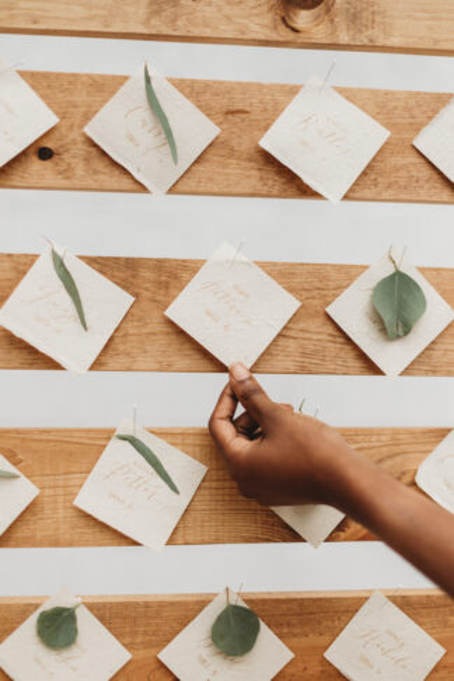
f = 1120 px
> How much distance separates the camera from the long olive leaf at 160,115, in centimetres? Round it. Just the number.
74
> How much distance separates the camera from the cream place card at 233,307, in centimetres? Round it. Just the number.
75
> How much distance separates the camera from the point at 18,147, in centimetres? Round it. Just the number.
74
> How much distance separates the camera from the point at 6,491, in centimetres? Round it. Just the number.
74
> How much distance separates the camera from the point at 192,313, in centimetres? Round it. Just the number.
74
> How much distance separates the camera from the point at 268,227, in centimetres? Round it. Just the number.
79
